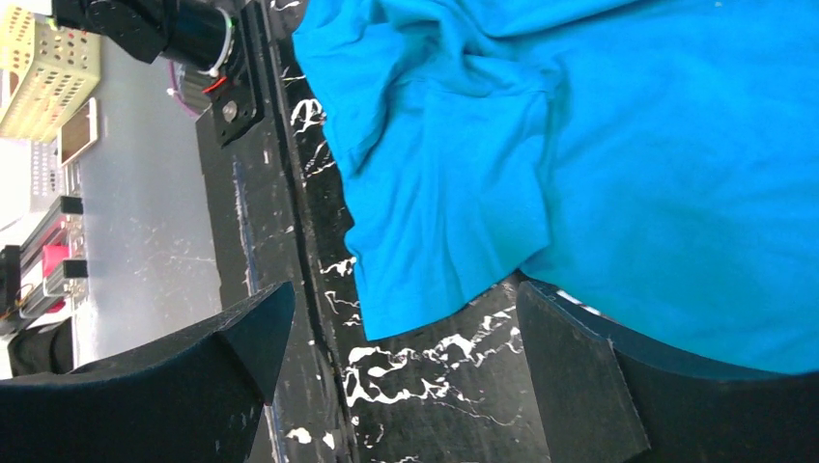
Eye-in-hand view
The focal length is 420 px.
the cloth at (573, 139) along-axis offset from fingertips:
8.9 cm.
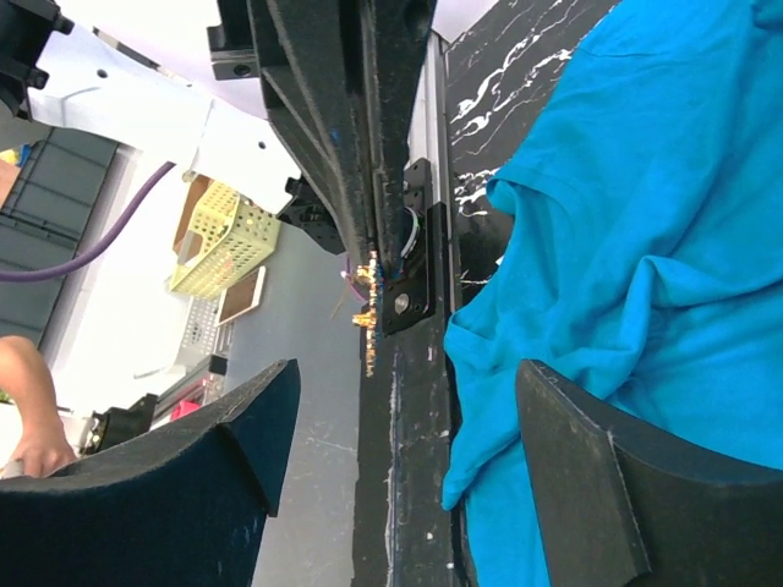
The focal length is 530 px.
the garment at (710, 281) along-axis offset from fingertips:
9.5 cm.
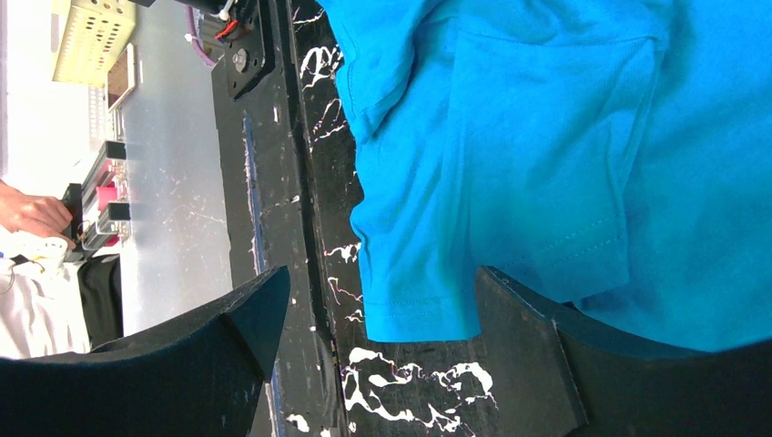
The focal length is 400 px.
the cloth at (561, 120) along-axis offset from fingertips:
2.9 cm.
